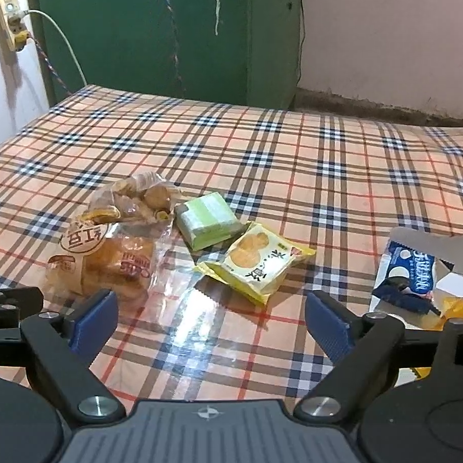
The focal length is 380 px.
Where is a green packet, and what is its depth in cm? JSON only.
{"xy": [206, 220], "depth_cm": 34.6}
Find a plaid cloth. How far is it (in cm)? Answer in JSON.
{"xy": [331, 183], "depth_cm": 43.6}
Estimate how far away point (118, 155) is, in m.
0.500
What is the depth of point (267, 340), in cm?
26.5
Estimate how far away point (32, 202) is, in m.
0.412
